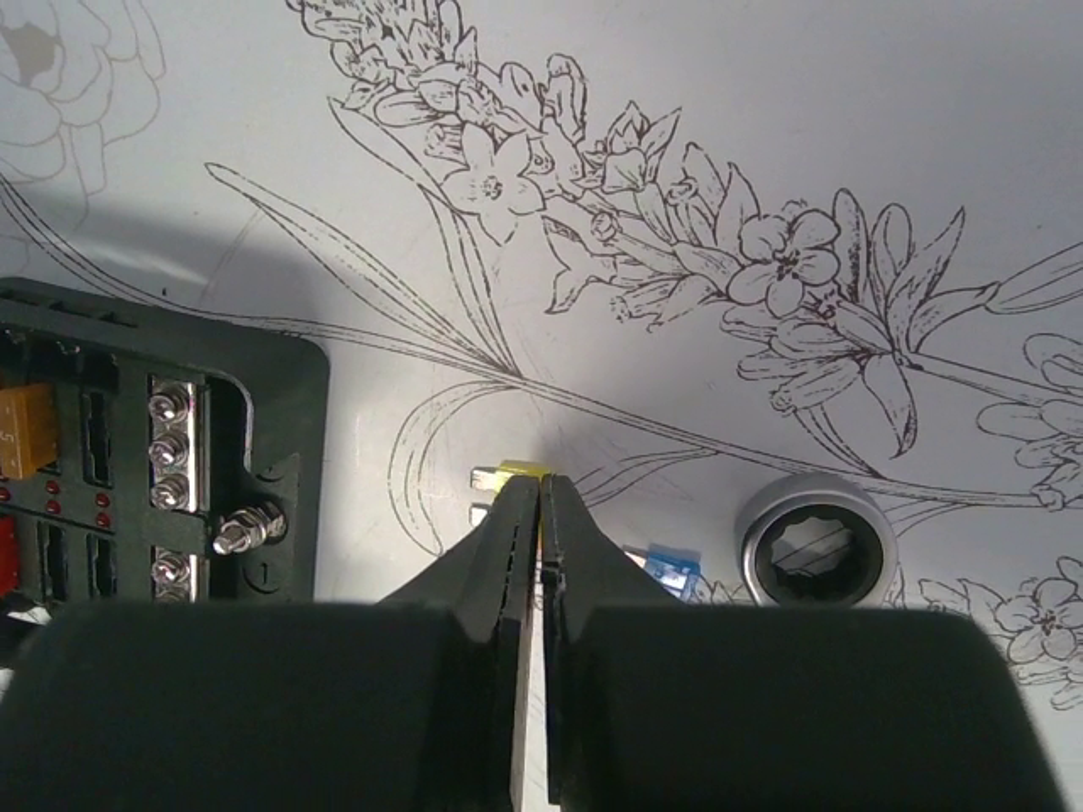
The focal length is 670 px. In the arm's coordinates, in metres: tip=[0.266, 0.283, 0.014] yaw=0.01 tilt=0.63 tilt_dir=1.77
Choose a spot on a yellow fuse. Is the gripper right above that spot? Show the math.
Yellow fuse: at (27, 413)
Where the gripper would land: (527, 478)
Gap right in the picture ≈ -0.098 m
Gap up in the picture ≈ 0.021 m
Picture right, in the arm's axes = (cos(yaw), sin(yaw)) = (cos(0.01), sin(0.01)) = (1.000, 0.010)
Picture up, in the arm's axes = (-sin(yaw), cos(yaw)) = (-0.010, 1.000)
Move = gap right * picture right + gap up * picture up = -0.098 * (1.000, 0.010) + 0.021 * (-0.010, 1.000) = (-0.098, 0.020) m
New position = tip + move = (0.266, 0.283) + (-0.098, 0.020) = (0.168, 0.303) m
Length of the move = sqrt((-0.098)^2 + 0.020^2) = 0.100 m
Lined up (within 0.02 m)? 0.100 >= 0.02, so no
